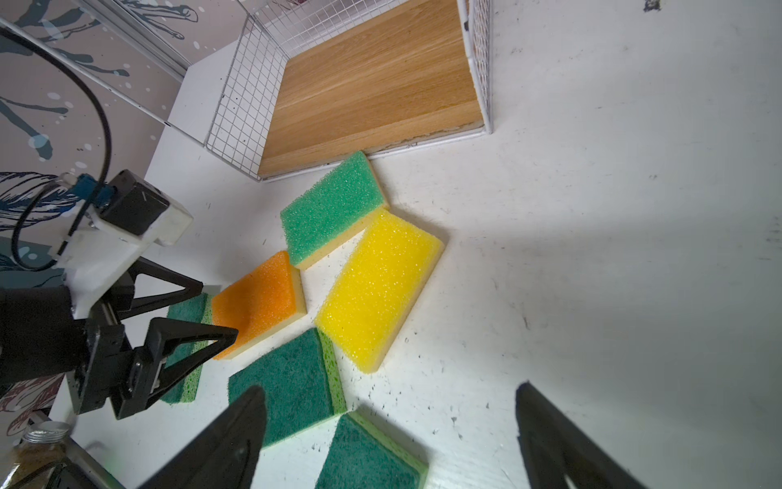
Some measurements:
Q1. Which side of the orange sponge seen at (262, 302) would I tap, left or right as seen in the image, to move it farther from the yellow sponge seen at (384, 276)?
A1. Right.

Q2. If a scanner bar swept this photo starting at its right side, which would it pass over later, the orange sponge seen at (262, 302) or the yellow sponge seen at (384, 276)?
A2. The orange sponge.

